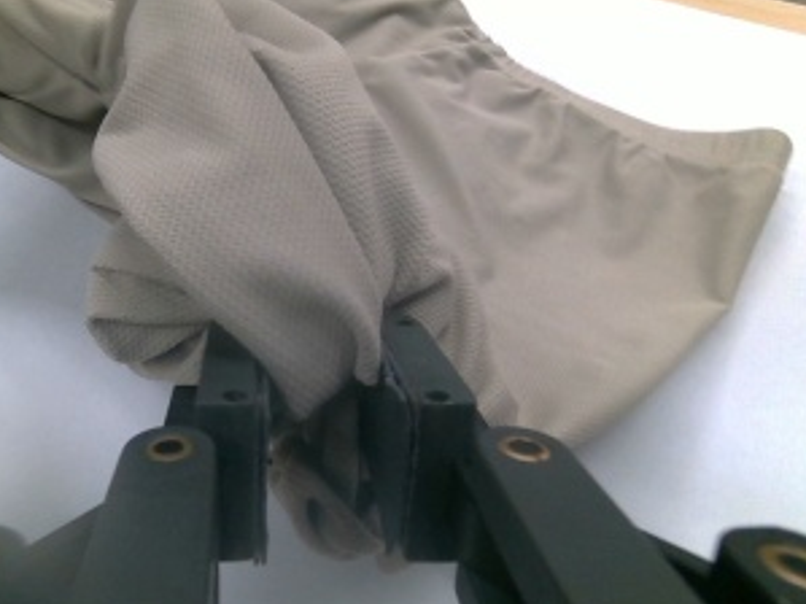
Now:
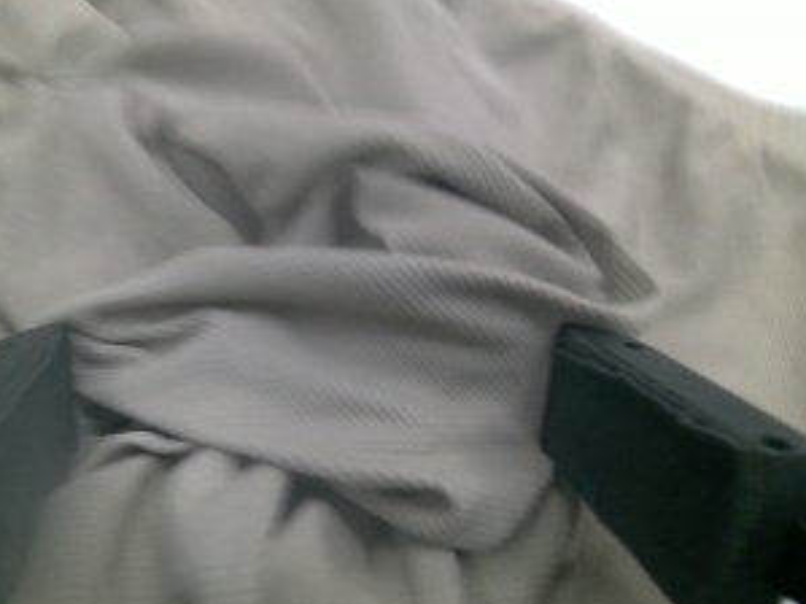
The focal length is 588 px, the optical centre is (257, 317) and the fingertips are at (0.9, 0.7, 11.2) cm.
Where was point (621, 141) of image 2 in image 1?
[572, 156]
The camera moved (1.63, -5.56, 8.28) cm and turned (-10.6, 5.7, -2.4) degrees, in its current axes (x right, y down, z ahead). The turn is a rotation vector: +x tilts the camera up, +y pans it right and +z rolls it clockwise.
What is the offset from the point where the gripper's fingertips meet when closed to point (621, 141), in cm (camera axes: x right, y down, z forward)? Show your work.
Same point in image 1: (572, 156)
Lens distortion: small
With the camera's turn undone = (572, 156) rotated by (10.6, -5.7, 2.4) degrees = (527, 56)
Disparity in x = 527 - 621 = -94 px
Pixels from centre = 527 - 257 = 270 px
Depth = (focal length · move right - pixels from centre · move ahead) / disparity = (588 · 1.63 - 270 · 8.28) / (-94) = (958.44 - 2235.6) / (-94) = -1277.16 / (-94) = 13.6 cm
Right of the camera = (x - centre x) · depth / focal length = (621 - 257) · 13.6 / 588 = 8.4 cm
Down from the camera = (y - centre y) · depth / focal length = (141 - 317) · 13.6 / 588 = -4.1 cm
Offset = (right, down, depth) - fingertips = (8.4, -4.1, 13.6) - (0.9, 0.7, 11.2) = (7.5, -4.8, 2.4) cm
Is that point where the fingertips would close? no
